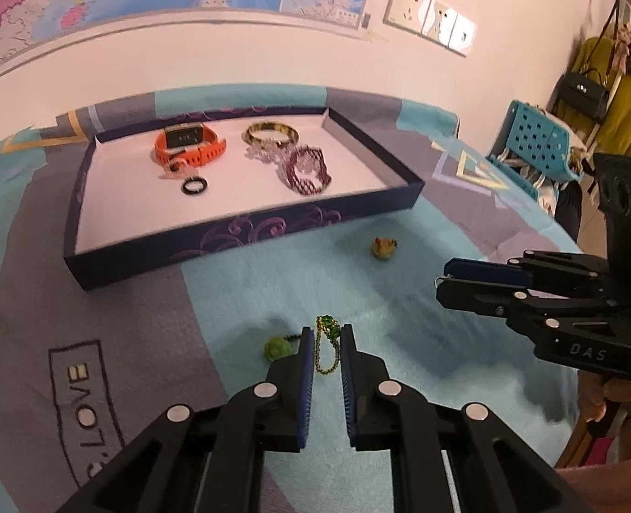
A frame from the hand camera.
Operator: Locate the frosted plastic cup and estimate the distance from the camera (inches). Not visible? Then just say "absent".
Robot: absent
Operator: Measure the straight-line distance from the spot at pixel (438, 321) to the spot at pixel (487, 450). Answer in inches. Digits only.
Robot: 5.6
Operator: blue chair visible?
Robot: yes
